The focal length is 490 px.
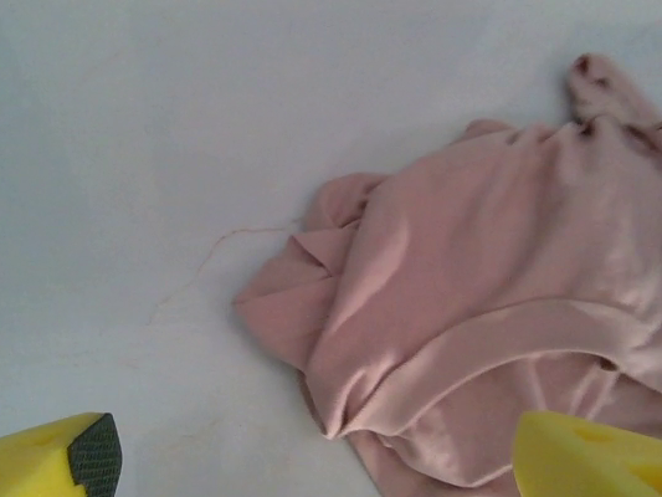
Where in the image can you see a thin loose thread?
(236, 231)

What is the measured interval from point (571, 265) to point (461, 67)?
0.620 feet

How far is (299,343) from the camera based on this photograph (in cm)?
25.5

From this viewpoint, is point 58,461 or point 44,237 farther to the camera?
point 44,237

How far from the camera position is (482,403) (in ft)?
0.851

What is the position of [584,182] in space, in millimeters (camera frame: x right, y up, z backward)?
(145, 38, -287)

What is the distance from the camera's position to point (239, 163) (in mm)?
305

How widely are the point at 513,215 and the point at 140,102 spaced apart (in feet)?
0.774

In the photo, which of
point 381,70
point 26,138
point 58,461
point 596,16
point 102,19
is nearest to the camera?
point 58,461

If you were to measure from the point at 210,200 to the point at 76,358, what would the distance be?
0.114m

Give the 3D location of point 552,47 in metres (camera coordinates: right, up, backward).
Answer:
(0.183, 0.167, -0.415)

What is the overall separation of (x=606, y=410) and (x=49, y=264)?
0.325 meters

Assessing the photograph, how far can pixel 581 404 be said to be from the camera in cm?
26.9

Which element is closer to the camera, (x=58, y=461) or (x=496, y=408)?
(x=58, y=461)

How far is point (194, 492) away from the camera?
0.237m

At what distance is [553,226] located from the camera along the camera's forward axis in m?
0.271

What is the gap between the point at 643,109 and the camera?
1.308 feet

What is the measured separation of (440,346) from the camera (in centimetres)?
25.8
